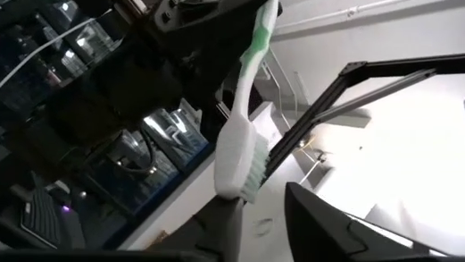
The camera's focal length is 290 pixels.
Tell me the sideways distance I'd have to cover to line up with the toothbrush.
-> 0.8 centimetres left.
Checking: how far is the toothbrush from my camera right now?
A) 9.9 centimetres
B) 25.1 centimetres
C) 15.8 centimetres
-> A
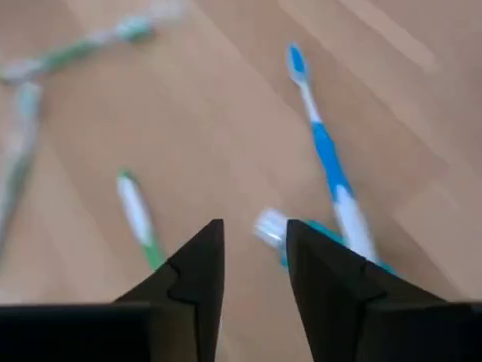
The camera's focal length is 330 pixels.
Tell me the sideways distance I'd have to cover to line up with the white cap.
A) 2.0 centimetres right
B) 2.0 centimetres left
-> A
Checking: how far is the white cap from my camera right now?
A) 48.8 centimetres
B) 23.4 centimetres
-> B
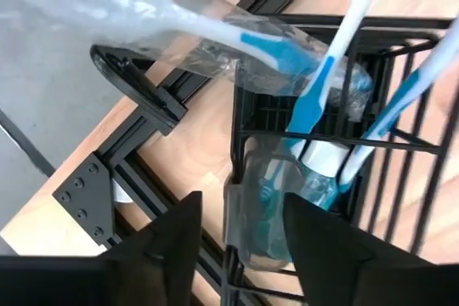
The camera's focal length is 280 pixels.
Tell me the sideways distance I'd have to cover to line up with the toothbrush at (422, 76).
A) 5.9 centimetres left
B) 5.9 centimetres right
-> B
Checking: how far is the toothbrush at (422, 76) from my camera right now?
A) 14.5 centimetres
B) 23.2 centimetres
C) 37.1 centimetres
D) 9.1 centimetres
-> D
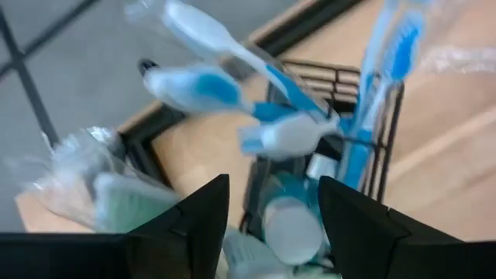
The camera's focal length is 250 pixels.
Tell me the sideways distance I'd have to cover to line up with the toothbrush at (353, 165).
A) 5.2 centimetres left
B) 5.2 centimetres right
-> B
Checking: how far is the toothbrush at (353, 165) from my camera right now?
A) 29.4 centimetres
B) 15.0 centimetres
C) 7.7 centimetres
D) 3.9 centimetres
-> B
